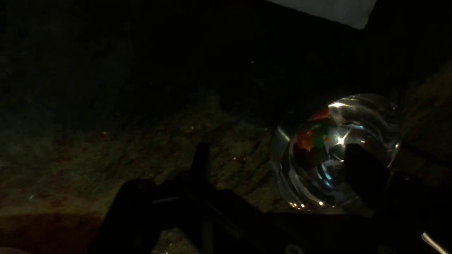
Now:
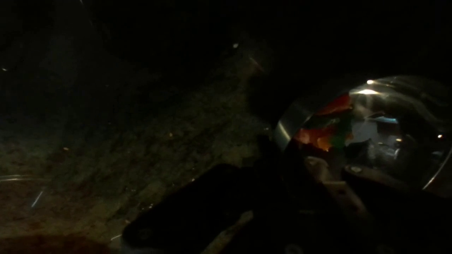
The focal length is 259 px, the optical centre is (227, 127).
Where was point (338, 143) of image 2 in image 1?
[318, 144]
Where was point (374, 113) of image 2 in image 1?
[347, 121]
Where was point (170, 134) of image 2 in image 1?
[192, 127]
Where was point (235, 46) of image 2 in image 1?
[252, 62]
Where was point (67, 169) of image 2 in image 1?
[100, 151]
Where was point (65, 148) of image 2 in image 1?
[104, 132]
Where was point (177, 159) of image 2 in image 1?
[192, 149]
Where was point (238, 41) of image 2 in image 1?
[254, 59]
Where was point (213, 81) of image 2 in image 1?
[232, 87]
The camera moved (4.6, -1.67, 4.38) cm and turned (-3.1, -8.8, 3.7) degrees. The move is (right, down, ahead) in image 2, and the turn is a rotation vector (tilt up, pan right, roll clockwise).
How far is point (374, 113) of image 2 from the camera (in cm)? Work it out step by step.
Match in image 1: (347, 121)
Lens distortion: small
With the camera's turn undone = (347, 121) rotated by (3.1, 8.8, -3.7) degrees = (399, 96)
Disparity in x = 399 - 374 = 25 px
Pixels from centre = 399 - 227 = 172 px
Depth = (focal length · move right - pixels from centre · move ahead) / disparity = (259 · 4.6 - 172 · 4.38) / 25 = (1191.4 - 753.36) / 25 = 438.04 / 25 = 17.5 cm
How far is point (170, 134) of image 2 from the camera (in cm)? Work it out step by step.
Match in image 1: (192, 127)
Lens distortion: small
With the camera's turn undone = (192, 127) rotated by (3.1, 8.8, -3.7) degrees = (232, 114)
Disparity in x = 232 - 170 = 62 px
Pixels from centre = 232 - 227 = 5 px
Depth = (focal length · move right - pixels from centre · move ahead) / disparity = (259 · 4.6 - 5 · 4.38) / 62 = (1191.4 - 21.9) / 62 = 1169.5 / 62 = 18.9 cm
